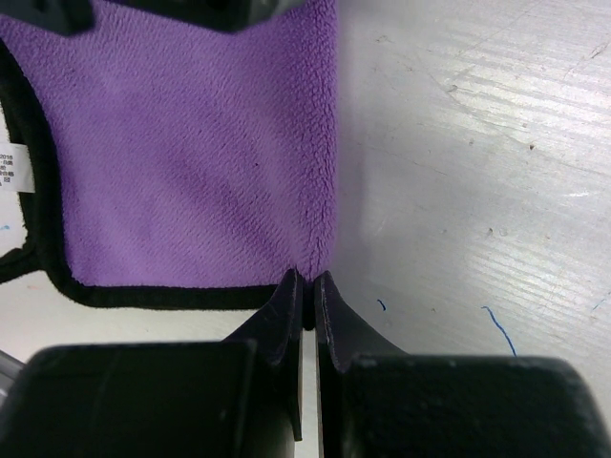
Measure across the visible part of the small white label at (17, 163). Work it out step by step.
Real size ≈ 2.0 cm
Edge pixels: (17, 144), (17, 191)
Apparent size = 191 - 144 = 47 px
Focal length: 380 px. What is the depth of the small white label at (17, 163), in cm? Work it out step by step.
Distance = focal length × real size / apparent size = 380 × 2.0 / 47 = 16.2 cm
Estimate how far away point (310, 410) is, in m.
0.17
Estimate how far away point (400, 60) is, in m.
0.13
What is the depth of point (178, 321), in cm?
18.4
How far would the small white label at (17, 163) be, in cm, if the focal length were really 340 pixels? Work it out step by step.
Distance = focal length × real size / apparent size = 340 × 2.0 / 47 = 14.5 cm
